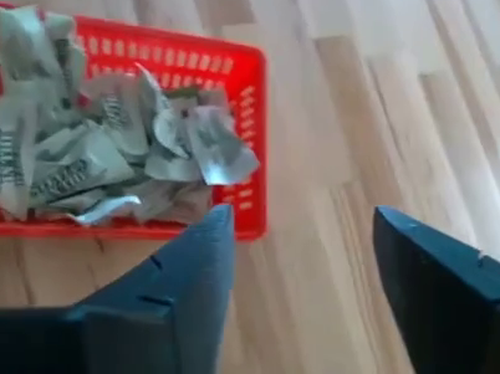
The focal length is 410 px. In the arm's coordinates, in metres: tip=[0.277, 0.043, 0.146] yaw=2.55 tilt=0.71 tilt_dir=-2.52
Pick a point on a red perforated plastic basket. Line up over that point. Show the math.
Red perforated plastic basket: at (190, 61)
Spot straight below the gripper: (213, 251)
Gap right in the image: about -0.025 m
Gap up in the image: about 0.111 m
Image right, in the arm's axes = (cos(yaw), sin(yaw)) = (cos(2.55), sin(2.55)) = (-0.830, 0.558)
Image up, in the arm's axes = (-sin(yaw), cos(yaw)) = (-0.558, -0.830)
Move = gap right * image right + gap up * image up = -0.025 * (-0.830, 0.558) + 0.111 * (-0.558, -0.830) = (-0.041, -0.106) m
New position = tip + move = (0.277, 0.043) + (-0.041, -0.106) = (0.236, -0.063) m
Distance to move = sqrt((-0.041)^2 + (-0.106)^2) = 0.114 m
Lined up before moving (within 0.02 m)? 0.114 >= 0.02, so no
